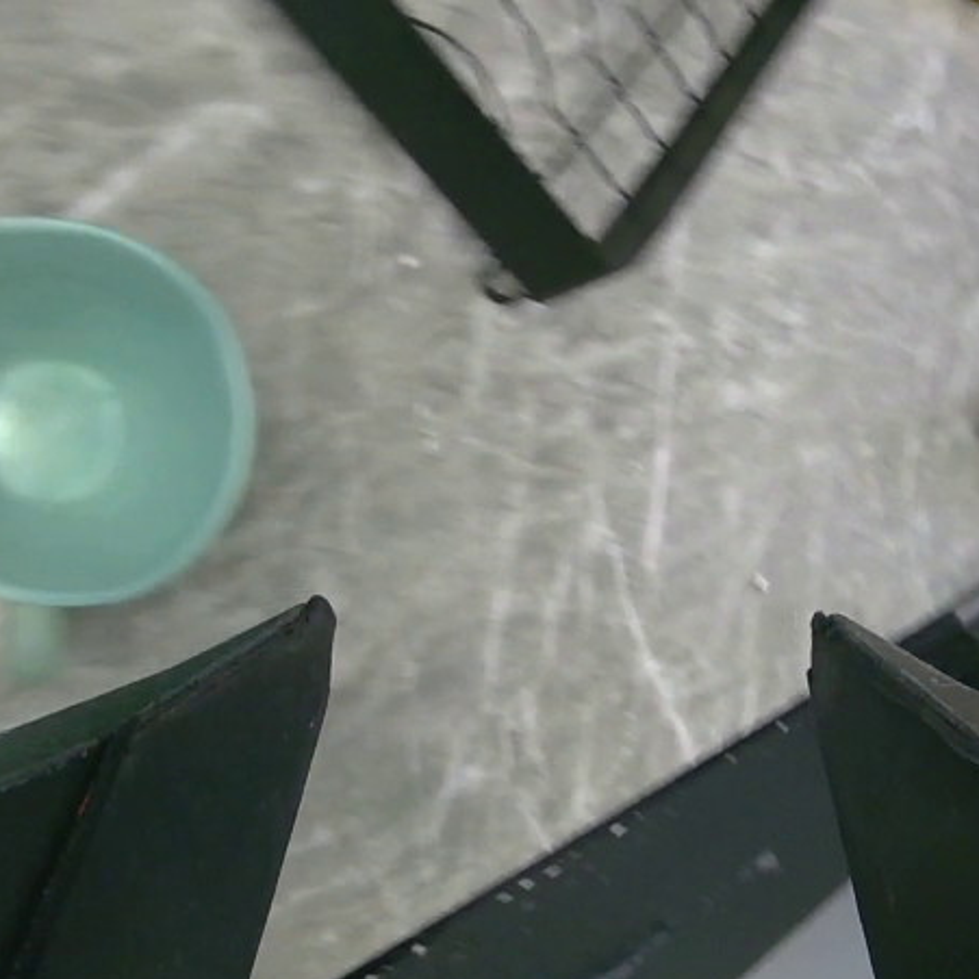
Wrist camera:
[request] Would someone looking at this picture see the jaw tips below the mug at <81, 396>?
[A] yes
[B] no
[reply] [A] yes
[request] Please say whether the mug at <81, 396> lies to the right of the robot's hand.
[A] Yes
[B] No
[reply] [B] No
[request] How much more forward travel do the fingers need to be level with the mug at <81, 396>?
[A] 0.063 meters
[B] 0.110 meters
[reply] [B] 0.110 meters
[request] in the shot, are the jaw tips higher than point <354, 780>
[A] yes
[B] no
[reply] [A] yes
